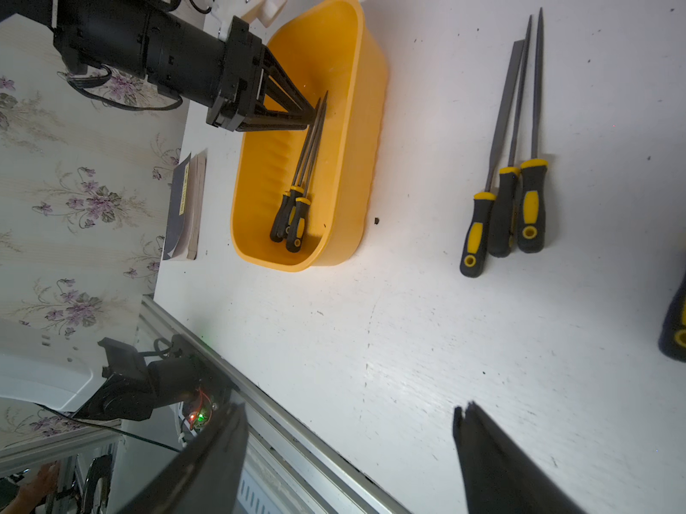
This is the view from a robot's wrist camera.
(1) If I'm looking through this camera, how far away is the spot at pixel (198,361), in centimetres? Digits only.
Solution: 45.0
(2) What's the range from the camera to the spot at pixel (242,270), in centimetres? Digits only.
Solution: 42.5
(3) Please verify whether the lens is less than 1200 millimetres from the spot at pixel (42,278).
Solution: Yep.
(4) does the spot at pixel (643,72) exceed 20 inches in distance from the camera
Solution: Nope.
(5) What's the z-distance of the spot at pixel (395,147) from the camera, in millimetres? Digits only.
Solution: 282
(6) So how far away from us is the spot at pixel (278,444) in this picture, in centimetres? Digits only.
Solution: 33.9
